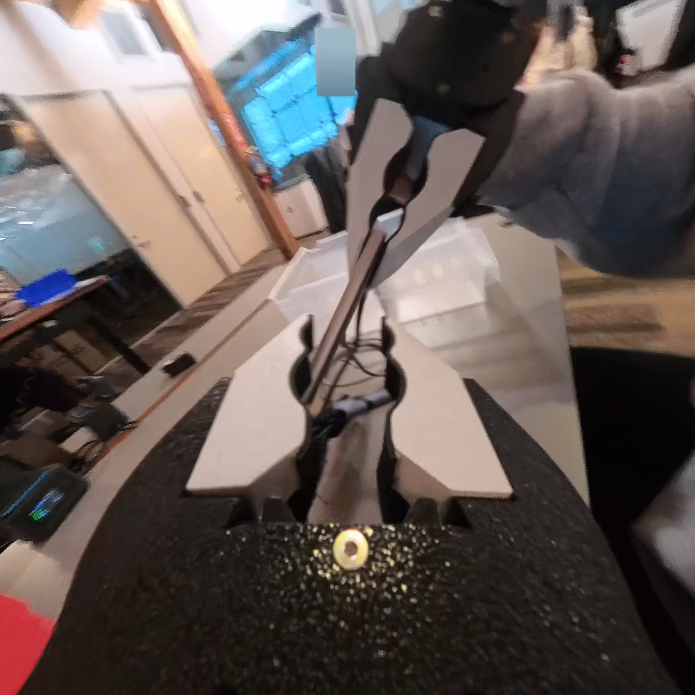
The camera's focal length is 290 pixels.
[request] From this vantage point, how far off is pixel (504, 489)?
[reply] 0.2 feet
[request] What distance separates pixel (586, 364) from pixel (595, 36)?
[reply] 10.9 feet
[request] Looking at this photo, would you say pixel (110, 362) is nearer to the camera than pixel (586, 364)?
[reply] No
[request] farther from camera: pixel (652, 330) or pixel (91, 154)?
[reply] Pixel (91, 154)
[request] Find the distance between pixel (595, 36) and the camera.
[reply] 7.1 feet
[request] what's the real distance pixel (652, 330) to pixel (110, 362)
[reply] 14.9 feet
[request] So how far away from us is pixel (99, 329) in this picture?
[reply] 5.7 feet
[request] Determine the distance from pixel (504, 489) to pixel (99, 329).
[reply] 7.4 feet
